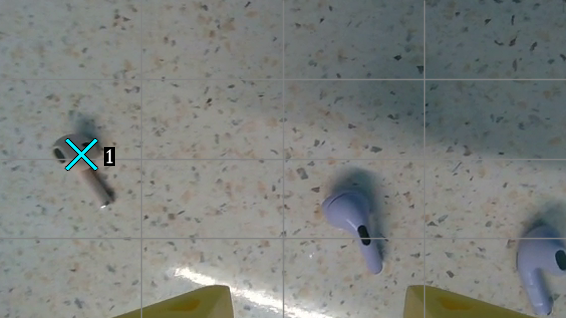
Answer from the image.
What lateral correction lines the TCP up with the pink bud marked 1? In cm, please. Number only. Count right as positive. -9.2
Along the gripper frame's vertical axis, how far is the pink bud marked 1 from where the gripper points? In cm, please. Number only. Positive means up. 0.6
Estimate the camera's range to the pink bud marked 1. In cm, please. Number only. 15.3
